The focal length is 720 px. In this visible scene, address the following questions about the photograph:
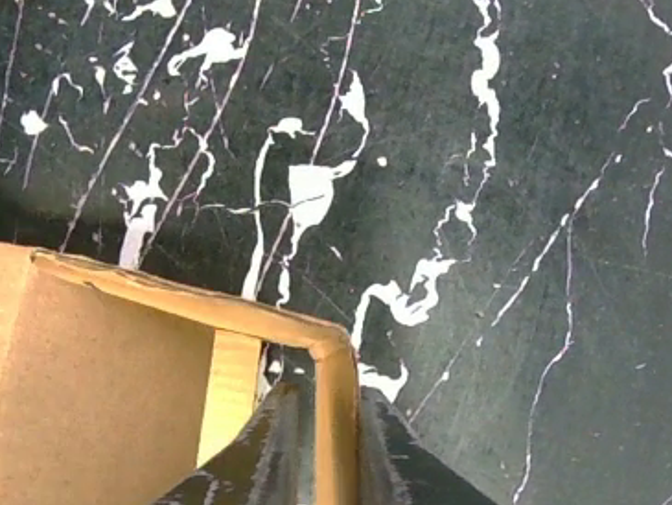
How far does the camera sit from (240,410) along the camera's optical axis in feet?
0.68

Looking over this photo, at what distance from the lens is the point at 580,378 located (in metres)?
0.22

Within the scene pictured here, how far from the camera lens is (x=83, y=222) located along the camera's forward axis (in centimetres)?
20.7

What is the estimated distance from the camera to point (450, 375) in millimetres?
215

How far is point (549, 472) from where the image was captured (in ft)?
0.72

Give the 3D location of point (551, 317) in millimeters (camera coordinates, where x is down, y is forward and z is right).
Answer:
(20, 217, 65)

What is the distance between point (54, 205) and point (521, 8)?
0.15 metres

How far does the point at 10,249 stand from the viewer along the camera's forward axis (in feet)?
0.39

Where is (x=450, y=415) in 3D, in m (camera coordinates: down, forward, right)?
(0.049, 0.216, 0.035)

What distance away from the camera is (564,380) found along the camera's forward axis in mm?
218

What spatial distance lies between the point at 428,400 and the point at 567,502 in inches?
2.20

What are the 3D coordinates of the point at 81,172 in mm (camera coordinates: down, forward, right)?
(-22, 207, -72)

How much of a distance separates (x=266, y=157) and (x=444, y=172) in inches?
2.05

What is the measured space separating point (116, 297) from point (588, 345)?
14.8 centimetres

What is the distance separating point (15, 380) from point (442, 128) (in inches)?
5.55

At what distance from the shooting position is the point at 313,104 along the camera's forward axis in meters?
0.21

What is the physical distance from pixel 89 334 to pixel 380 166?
11.1 cm

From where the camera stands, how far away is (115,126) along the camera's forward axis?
8.15 inches
